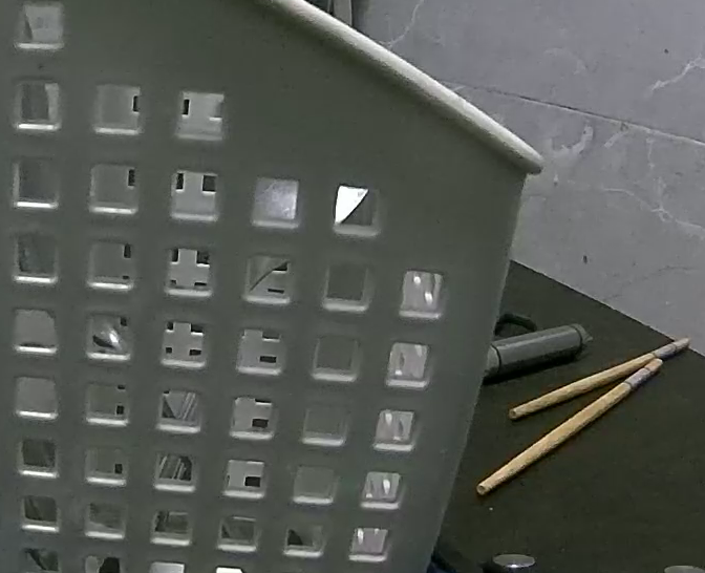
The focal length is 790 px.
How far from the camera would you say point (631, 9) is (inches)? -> 23.0 inches
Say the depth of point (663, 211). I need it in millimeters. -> 573 millimeters
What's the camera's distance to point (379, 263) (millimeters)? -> 96 millimeters
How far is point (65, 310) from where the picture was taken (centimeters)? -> 9.2 centimeters
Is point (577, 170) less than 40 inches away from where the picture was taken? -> Yes
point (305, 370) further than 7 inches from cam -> No
